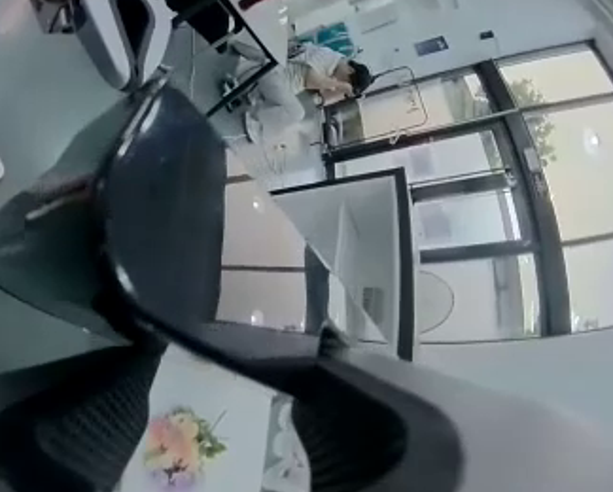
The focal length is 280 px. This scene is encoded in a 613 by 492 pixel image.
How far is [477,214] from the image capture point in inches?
130.19

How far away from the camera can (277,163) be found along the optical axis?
2.828 metres

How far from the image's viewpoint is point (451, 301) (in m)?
3.171

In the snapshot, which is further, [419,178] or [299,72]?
[419,178]

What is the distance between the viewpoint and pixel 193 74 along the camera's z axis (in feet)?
5.616

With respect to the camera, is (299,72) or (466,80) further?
(466,80)

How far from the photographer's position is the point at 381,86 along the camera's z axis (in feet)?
12.814

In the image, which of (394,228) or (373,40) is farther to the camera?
(373,40)

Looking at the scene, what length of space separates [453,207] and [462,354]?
5.374ft

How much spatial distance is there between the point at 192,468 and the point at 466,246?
348.5 centimetres

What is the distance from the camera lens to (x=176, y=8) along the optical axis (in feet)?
3.361

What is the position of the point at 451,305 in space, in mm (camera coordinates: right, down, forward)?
(1588, 658, 3158)

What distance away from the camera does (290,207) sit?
2.206 feet

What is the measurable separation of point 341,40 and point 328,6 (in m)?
1.546

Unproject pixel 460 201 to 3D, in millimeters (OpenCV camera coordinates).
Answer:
(1870, -484, 3412)

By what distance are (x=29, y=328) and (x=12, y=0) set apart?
1513 millimetres

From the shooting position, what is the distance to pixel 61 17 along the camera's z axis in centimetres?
12.1
